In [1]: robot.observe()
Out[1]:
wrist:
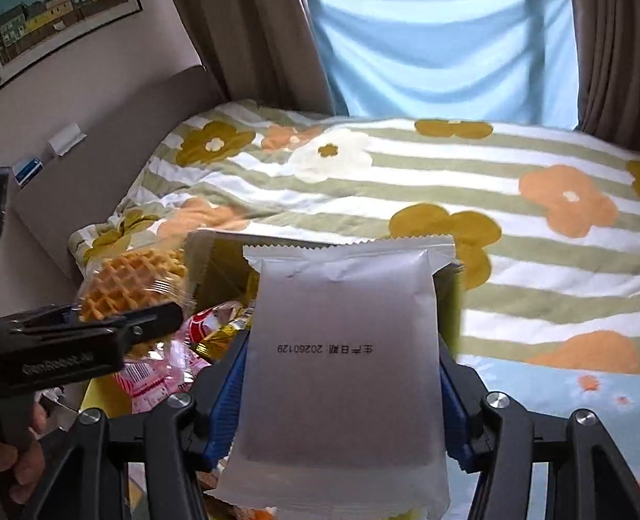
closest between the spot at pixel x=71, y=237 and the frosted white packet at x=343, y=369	The frosted white packet at x=343, y=369.
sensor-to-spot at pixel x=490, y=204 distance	0.745 m.
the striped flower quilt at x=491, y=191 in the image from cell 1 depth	0.772 m.
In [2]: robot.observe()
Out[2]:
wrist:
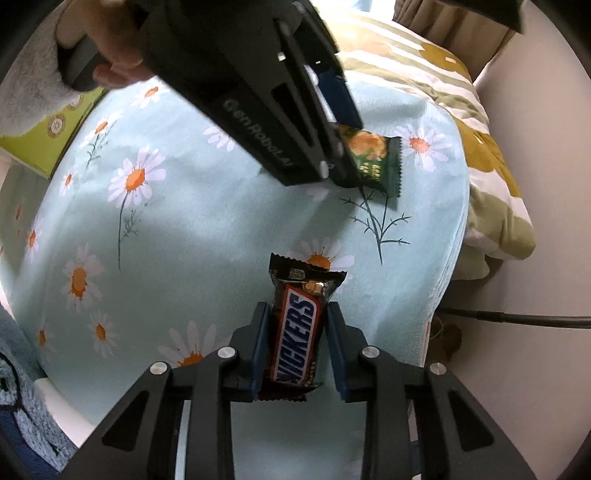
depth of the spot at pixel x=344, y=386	0.067 m.
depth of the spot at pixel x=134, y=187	0.157 m.
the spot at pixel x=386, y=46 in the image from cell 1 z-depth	1.213 m.
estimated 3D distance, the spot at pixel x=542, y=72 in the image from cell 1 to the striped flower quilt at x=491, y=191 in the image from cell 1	0.830 m.
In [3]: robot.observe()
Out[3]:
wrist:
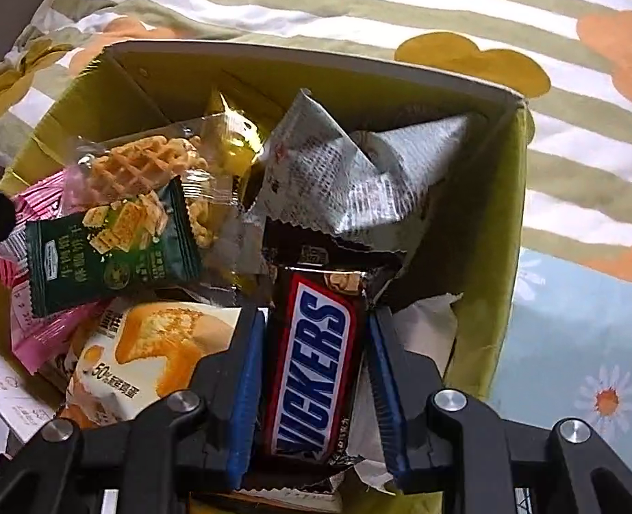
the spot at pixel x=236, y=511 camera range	0.185 m.
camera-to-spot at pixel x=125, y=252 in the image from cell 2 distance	0.144 m.
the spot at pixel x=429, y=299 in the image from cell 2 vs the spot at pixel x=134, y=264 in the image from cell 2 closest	The spot at pixel x=429, y=299 in the image from cell 2.
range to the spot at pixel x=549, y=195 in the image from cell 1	0.706 m.
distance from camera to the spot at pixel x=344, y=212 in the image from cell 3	0.190 m.
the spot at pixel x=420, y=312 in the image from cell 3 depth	0.203 m.
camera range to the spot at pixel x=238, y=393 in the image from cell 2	0.065 m.
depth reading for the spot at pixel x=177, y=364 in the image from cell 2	0.128 m.
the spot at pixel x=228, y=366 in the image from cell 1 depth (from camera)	0.094 m.
